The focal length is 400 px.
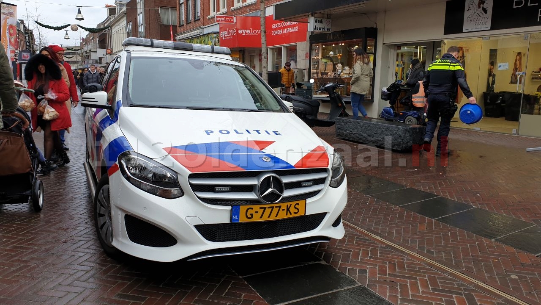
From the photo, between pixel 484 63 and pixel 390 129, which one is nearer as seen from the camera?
pixel 390 129

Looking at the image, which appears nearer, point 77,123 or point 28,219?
point 28,219

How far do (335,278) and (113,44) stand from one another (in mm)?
65239

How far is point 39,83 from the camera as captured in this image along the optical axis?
649 cm

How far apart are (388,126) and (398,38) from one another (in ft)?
19.1

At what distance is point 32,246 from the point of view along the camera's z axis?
3.73 m

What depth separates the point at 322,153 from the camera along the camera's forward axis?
335 cm

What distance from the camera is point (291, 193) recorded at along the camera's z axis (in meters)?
3.04

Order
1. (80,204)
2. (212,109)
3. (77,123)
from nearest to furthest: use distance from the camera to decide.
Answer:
(212,109), (80,204), (77,123)

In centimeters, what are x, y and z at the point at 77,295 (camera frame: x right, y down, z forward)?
(-138, 102, 290)

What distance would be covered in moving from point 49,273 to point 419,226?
3694mm

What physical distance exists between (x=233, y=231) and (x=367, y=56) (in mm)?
9147

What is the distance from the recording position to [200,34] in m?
26.2

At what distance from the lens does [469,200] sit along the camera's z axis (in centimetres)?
543

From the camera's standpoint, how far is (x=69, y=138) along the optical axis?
983 centimetres

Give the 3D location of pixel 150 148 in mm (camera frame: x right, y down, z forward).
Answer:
(-881, -26, 2961)

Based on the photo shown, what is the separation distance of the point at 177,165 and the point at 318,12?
39.1ft

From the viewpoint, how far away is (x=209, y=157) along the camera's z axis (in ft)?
9.43

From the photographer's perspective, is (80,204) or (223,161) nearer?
(223,161)

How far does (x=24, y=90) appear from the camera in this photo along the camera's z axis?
17.9 feet

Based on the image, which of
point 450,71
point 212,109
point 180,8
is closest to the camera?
point 212,109

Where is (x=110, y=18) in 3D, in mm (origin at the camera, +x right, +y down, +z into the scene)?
(-25091, -20992, 63250)

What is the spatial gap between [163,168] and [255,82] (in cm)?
213
